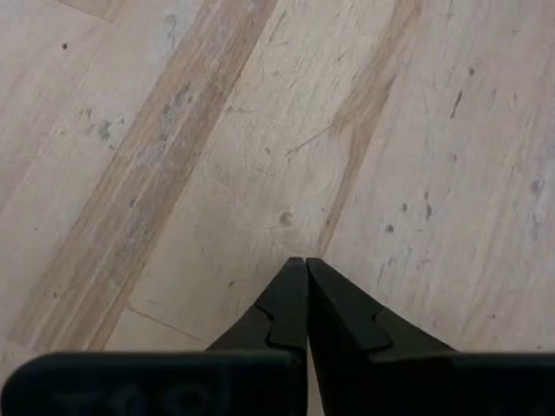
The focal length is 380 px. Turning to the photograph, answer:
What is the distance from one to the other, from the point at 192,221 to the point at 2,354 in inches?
2.50

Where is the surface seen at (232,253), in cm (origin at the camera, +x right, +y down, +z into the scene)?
(-1.3, 1.4, 11.0)

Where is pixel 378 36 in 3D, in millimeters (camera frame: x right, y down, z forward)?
(34, -58, 126)

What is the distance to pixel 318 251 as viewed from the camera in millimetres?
113

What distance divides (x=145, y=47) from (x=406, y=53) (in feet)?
0.282

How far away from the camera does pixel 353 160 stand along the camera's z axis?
118mm

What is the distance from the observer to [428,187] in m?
0.119

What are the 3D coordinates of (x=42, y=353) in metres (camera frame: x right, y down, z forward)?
(-0.065, 0.040, 0.100)

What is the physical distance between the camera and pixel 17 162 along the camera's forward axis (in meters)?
0.109

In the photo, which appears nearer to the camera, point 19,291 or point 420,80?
point 19,291

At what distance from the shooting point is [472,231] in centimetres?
11.8

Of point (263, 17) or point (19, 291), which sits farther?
point (263, 17)

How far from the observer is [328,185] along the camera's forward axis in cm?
11.6

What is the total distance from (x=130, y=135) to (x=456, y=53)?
0.111 m

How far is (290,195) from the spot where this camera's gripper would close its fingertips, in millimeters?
24

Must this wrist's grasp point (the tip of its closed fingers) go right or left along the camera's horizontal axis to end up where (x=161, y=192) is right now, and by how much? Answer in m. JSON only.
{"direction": "left", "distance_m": 0.042}

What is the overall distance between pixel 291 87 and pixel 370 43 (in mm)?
31

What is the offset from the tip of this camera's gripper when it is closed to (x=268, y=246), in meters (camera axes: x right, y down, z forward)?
(-0.010, -0.008, 0.002)

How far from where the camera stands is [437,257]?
115mm

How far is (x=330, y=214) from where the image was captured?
0.115 m

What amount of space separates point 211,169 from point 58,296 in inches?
2.24

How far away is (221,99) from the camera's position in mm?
118

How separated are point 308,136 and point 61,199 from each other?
77 mm
